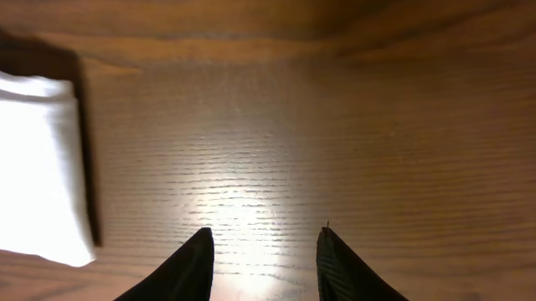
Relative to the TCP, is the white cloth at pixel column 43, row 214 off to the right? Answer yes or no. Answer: no
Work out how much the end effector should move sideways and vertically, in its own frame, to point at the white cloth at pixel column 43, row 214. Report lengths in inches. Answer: 7.1 inches to the left and 2.6 inches down
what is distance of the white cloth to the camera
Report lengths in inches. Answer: 8.6 inches
